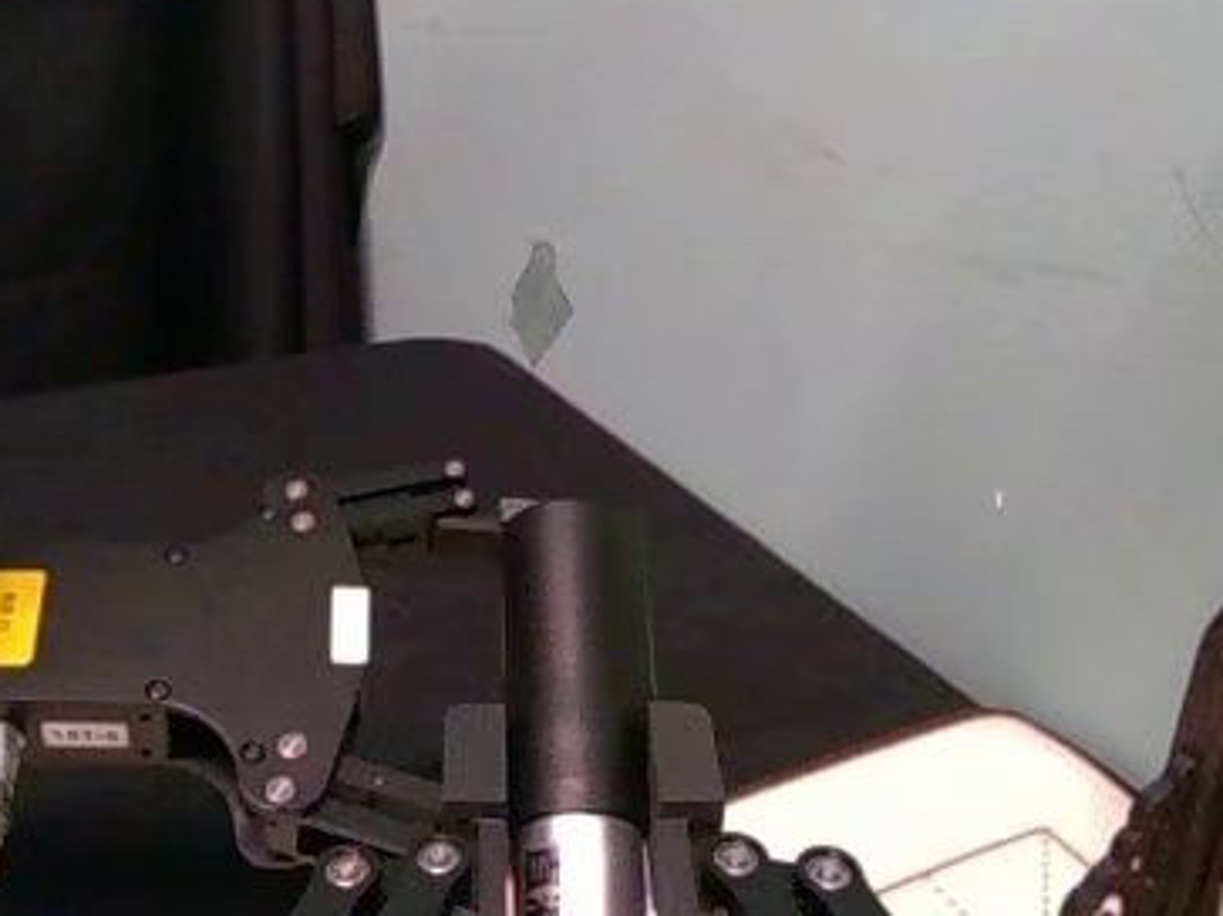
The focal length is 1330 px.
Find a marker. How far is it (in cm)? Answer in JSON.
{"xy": [577, 745], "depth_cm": 15.9}
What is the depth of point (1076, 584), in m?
0.470
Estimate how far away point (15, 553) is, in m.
0.301
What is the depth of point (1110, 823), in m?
0.438
